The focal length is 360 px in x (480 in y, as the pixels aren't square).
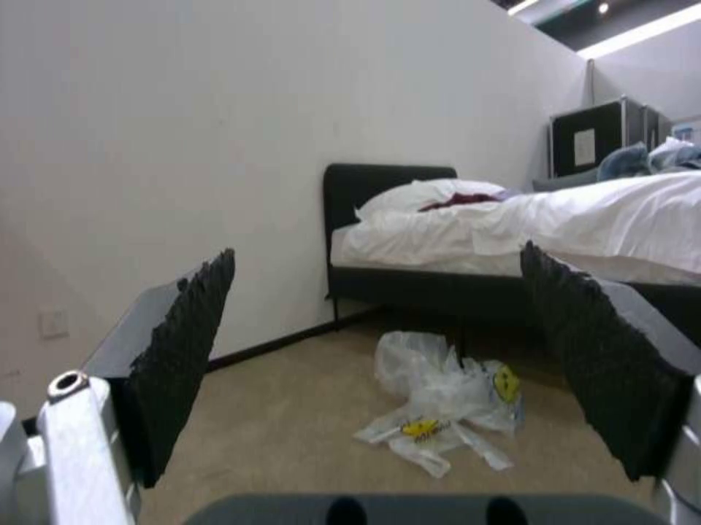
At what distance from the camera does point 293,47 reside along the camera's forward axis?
82.84 inches

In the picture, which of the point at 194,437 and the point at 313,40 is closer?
the point at 194,437

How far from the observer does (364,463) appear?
1028 millimetres

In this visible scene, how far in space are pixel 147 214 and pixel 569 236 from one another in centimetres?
173.8

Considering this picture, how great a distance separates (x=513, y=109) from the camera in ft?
12.25

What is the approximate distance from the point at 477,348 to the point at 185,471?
1.31 meters

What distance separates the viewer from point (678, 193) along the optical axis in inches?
40.03

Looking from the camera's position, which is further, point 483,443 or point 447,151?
point 447,151

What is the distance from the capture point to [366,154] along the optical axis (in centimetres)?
245.8

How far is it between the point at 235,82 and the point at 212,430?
133.5cm

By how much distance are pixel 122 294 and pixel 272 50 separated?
125.3 cm

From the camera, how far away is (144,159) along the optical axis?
1.62m

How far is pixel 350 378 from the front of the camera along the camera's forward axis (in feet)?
5.18

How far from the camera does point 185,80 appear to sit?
172.9cm

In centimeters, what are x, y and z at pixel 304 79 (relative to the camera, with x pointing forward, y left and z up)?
(214.9, 29.1, 83.5)

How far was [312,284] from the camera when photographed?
7.125 ft

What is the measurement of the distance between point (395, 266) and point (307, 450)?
0.87 meters

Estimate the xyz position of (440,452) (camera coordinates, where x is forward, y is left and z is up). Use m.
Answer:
(1.028, -0.258, -0.416)

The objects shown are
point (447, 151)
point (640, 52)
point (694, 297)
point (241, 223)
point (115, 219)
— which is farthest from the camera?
point (640, 52)

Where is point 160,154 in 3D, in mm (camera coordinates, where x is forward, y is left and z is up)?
(1663, 906, 382)

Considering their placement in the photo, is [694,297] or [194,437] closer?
[694,297]

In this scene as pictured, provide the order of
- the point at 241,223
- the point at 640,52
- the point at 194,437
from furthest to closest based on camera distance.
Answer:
the point at 640,52 > the point at 241,223 > the point at 194,437

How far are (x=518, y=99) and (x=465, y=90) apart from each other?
97.8 cm
